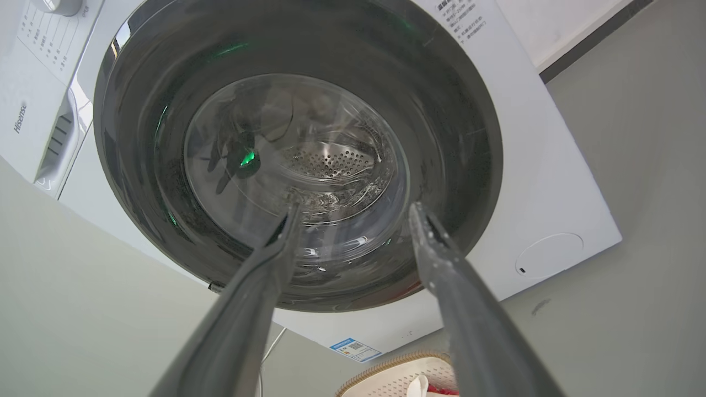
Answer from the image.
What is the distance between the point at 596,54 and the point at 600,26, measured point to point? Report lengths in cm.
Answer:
Looks like 8.0 centimeters.
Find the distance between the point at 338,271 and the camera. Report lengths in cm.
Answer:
It's roughly 45.5 centimeters from the lens.
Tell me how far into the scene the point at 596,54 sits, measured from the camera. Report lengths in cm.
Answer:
76.9 centimeters.
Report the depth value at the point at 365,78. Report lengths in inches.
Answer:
I'd estimate 10.8 inches.
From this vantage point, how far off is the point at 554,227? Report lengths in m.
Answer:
Roughly 0.426 meters from the viewpoint.
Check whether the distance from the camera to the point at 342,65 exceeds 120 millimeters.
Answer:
yep
